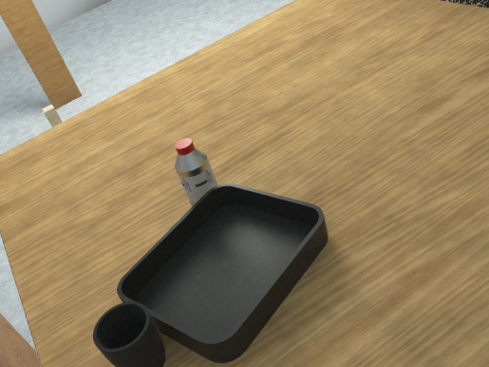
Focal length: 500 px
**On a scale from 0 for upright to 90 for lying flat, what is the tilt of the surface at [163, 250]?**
0 degrees

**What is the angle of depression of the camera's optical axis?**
36 degrees

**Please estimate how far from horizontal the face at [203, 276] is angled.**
0 degrees

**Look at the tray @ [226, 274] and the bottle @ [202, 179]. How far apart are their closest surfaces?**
1.3 cm

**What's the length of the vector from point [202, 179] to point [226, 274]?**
18.4 cm

